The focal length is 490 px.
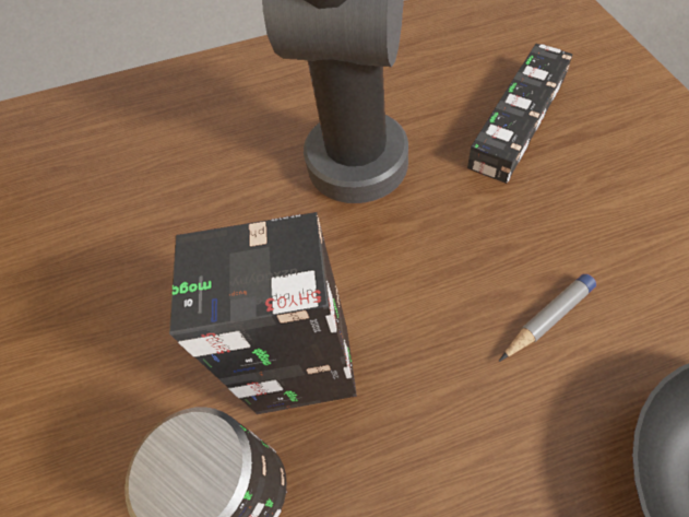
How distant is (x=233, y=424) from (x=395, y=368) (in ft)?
0.53

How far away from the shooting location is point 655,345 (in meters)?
0.41

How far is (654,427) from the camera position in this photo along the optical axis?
355 millimetres

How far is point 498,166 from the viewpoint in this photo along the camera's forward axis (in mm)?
497

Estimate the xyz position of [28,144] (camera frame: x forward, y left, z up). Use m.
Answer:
(0.615, 0.377, 0.137)

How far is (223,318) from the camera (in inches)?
10.43

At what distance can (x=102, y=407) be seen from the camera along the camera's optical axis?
0.44 meters

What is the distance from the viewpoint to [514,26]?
643mm

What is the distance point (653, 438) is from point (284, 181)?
41.5 centimetres

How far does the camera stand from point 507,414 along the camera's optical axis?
0.39 m

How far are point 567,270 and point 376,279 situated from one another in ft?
0.60

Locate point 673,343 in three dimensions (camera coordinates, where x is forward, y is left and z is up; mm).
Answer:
(406, -284, -74)

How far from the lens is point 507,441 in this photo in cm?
38.4
